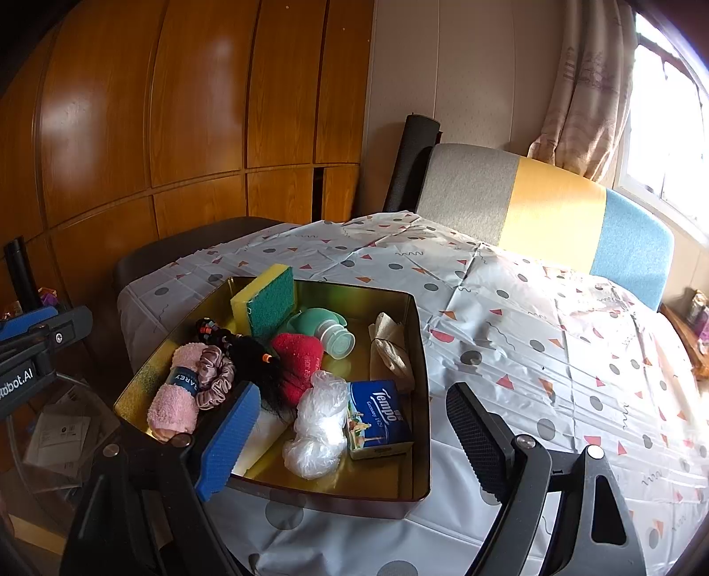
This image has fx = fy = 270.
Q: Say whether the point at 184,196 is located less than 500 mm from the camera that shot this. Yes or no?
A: no
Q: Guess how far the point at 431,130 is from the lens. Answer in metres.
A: I'd say 1.047 m.
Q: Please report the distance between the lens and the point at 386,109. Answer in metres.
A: 1.210 m.
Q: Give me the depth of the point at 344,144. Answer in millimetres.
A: The depth is 1279 mm.
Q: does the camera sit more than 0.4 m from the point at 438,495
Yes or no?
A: no
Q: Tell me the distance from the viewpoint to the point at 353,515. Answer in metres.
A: Looks like 0.171 m.
